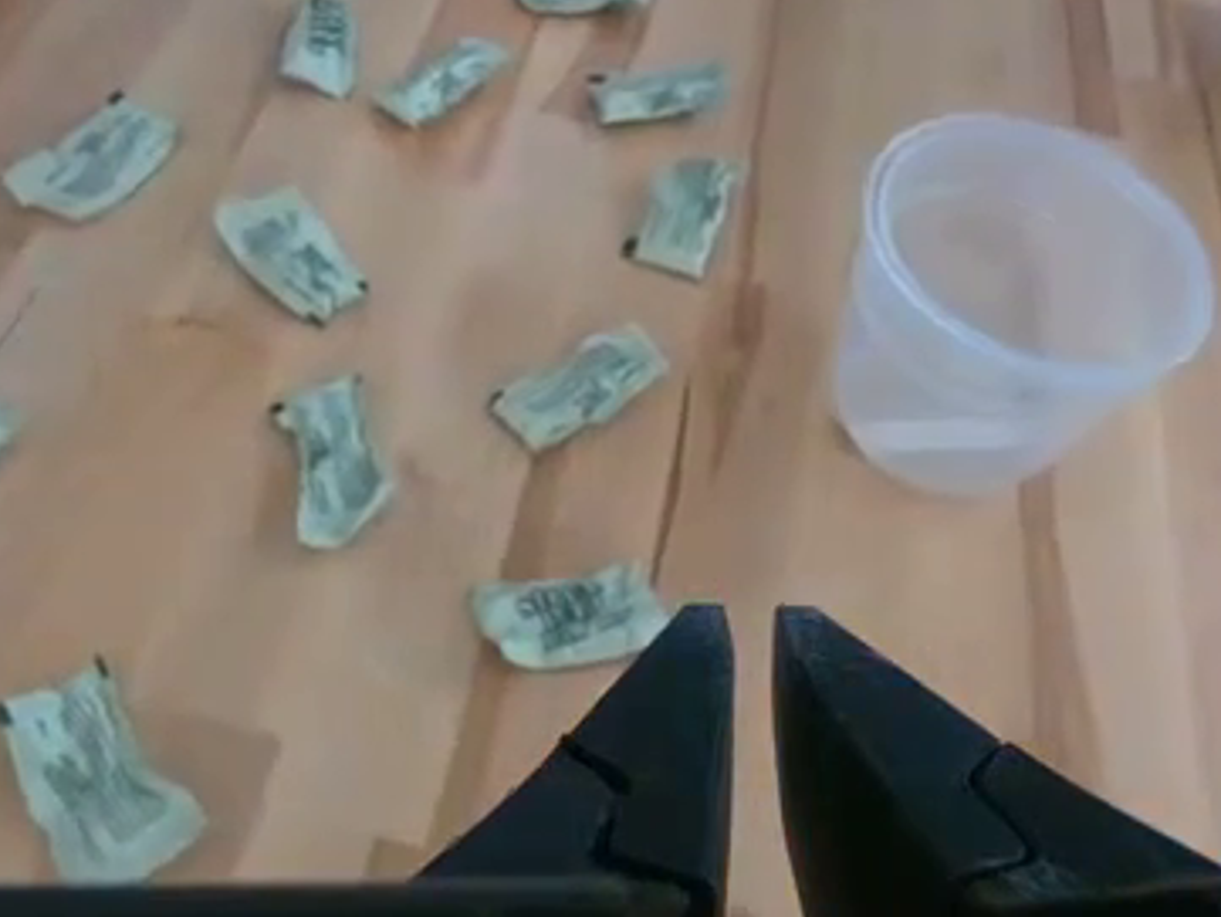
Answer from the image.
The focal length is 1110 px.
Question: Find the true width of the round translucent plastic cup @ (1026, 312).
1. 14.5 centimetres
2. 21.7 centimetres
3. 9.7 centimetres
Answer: 3

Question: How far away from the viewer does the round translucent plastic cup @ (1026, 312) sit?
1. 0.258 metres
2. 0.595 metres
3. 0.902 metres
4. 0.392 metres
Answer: 4

